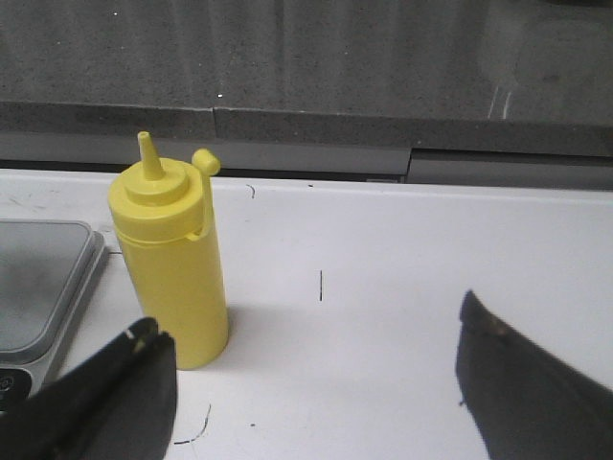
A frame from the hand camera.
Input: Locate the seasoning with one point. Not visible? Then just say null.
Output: x=171, y=264
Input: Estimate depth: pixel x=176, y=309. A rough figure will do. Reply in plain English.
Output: 32 centimeters or so.
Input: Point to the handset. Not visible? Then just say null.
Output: null
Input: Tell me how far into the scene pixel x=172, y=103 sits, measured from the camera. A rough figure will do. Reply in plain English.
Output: Depth: 51 centimeters.
